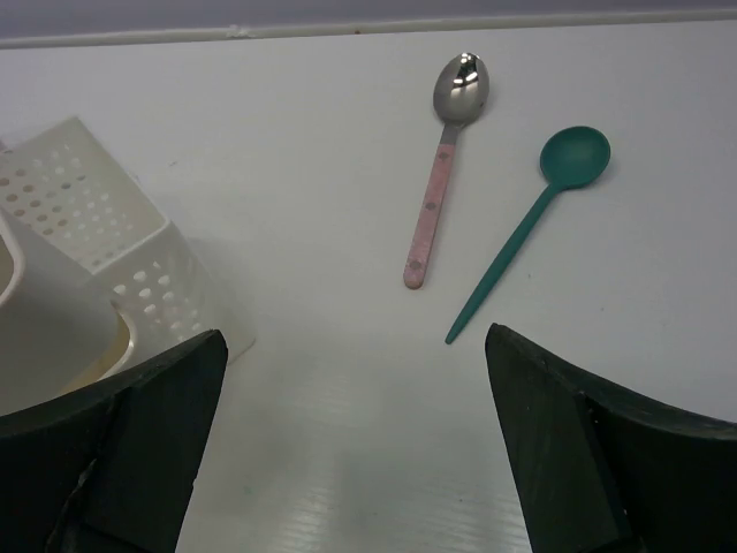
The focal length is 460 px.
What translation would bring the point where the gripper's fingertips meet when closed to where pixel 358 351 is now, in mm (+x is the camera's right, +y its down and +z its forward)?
(-1, 20, 97)

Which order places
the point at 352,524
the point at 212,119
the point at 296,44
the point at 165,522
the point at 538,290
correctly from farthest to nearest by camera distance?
the point at 296,44 > the point at 212,119 > the point at 538,290 > the point at 352,524 > the point at 165,522

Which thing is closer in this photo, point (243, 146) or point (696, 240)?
point (696, 240)

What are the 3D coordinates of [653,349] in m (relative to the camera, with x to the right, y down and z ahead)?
(0.141, 0.035, 0.225)

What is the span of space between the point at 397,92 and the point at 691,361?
0.289 m

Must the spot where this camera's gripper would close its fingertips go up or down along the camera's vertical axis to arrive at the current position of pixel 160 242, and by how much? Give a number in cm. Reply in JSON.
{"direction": "up", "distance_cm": 3.4}

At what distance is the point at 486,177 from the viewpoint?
0.310 meters

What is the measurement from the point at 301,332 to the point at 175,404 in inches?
5.76

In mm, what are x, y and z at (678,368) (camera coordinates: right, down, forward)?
(149, 43, 218)

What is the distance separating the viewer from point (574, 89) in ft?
1.159

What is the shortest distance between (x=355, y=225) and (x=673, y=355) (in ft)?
0.630

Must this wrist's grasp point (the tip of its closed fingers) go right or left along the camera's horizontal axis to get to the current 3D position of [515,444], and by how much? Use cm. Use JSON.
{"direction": "right", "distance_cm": 4.4}

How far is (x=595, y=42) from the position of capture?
387 mm

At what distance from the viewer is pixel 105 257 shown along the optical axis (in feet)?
0.954

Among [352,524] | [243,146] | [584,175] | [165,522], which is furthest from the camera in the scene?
[243,146]

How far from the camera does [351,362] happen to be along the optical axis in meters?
0.244

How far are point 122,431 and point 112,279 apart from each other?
0.098 meters

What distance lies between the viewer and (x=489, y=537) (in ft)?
0.617

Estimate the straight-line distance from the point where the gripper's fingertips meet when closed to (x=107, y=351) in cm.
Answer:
8.3

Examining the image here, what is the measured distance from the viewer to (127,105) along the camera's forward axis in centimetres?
43.2

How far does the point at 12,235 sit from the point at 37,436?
70mm

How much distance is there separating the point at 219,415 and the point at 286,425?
3.7 cm

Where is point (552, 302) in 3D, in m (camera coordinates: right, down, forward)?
(0.099, 0.012, 0.248)

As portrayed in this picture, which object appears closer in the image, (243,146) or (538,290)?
(538,290)

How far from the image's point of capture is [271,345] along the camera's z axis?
25.6 cm

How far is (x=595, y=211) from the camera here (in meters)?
0.280

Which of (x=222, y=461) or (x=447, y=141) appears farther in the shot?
(x=447, y=141)
